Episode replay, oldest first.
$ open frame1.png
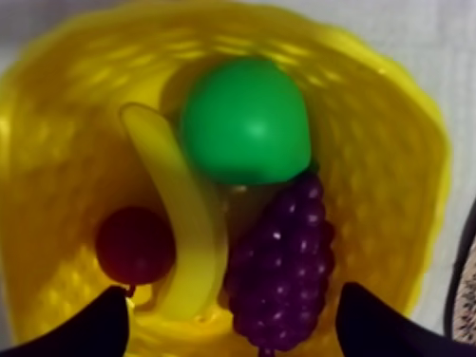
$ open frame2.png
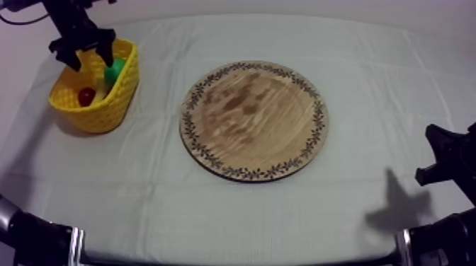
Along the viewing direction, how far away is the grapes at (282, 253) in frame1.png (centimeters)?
20.7

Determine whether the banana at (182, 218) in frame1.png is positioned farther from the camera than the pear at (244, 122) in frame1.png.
Yes

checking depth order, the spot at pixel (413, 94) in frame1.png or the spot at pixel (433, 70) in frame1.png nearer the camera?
spot at pixel (413, 94) in frame1.png

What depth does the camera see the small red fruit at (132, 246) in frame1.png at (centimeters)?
20.4

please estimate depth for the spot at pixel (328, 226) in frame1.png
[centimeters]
21.5

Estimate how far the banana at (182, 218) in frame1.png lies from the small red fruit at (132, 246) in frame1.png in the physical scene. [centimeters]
3.3

